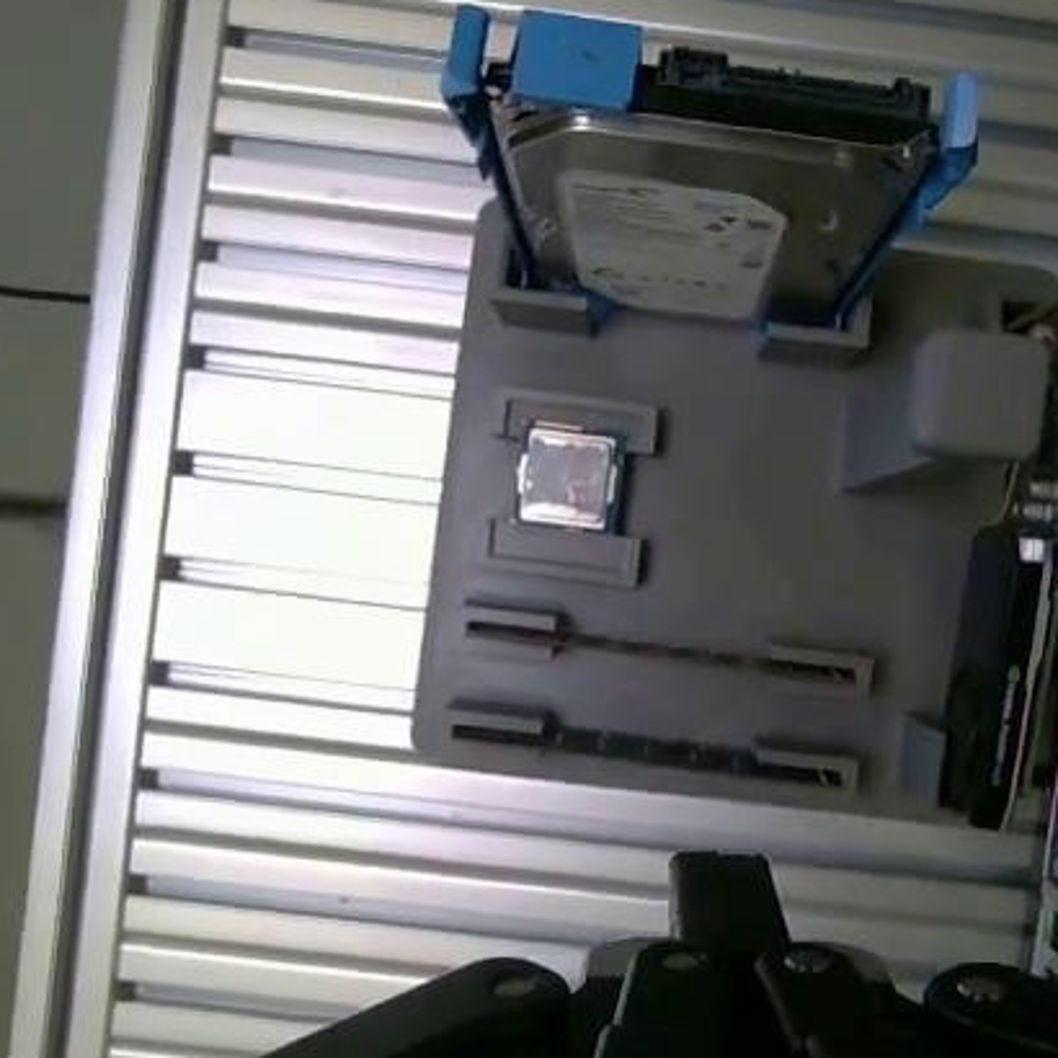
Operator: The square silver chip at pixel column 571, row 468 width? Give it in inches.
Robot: Roughly 1.4 in.
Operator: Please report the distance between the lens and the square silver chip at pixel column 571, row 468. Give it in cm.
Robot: Looks like 35.6 cm.
